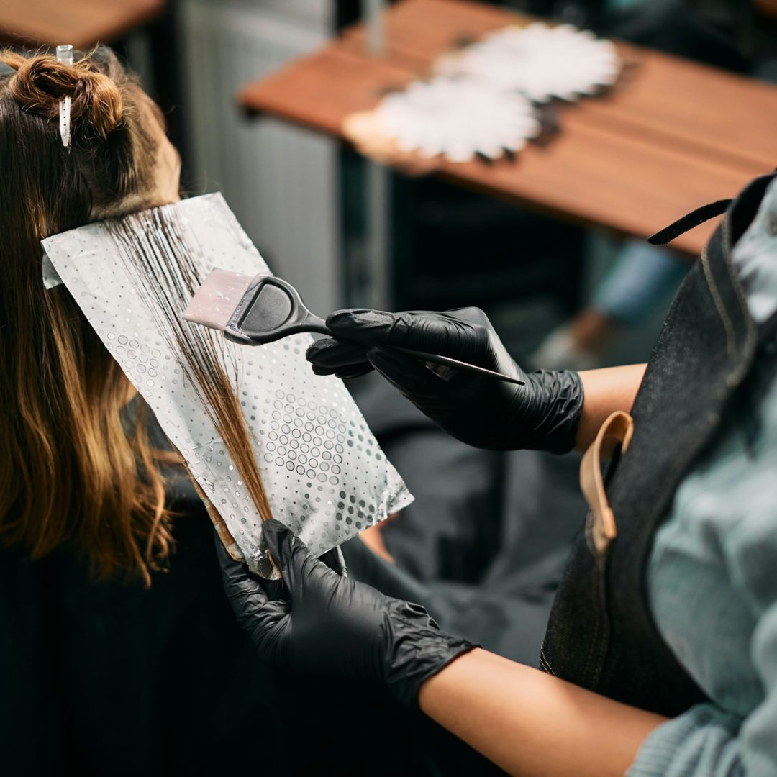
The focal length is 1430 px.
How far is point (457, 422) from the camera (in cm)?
97.1
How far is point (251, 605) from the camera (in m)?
0.898
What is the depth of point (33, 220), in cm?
87.7
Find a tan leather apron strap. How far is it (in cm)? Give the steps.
Pixel: (594, 477)
Edges: (596, 549), (613, 414)
Apparent size = sqrt((613 - 596)^2 + (549 - 414)^2) = 136 px
Real size ≈ 7.9 cm
Depth = focal length * real size / apparent size = 1430 * 7.9 / 136 = 83.1 cm
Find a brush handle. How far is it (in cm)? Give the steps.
Pixel: (418, 355)
Edges: (303, 321), (524, 382)
Apparent size = sqrt((524 - 303)^2 + (382 - 321)^2) = 229 px
Real size ≈ 14.4 cm
Depth = focal length * real size / apparent size = 1430 * 14.4 / 229 = 89.9 cm
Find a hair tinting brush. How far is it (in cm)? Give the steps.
Pixel: (277, 316)
Edges: (195, 293), (521, 381)
Apparent size = sqrt((521 - 195)^2 + (381 - 293)^2) = 338 px
Real size ≈ 20.9 cm
Depth = focal length * real size / apparent size = 1430 * 20.9 / 338 = 88.4 cm
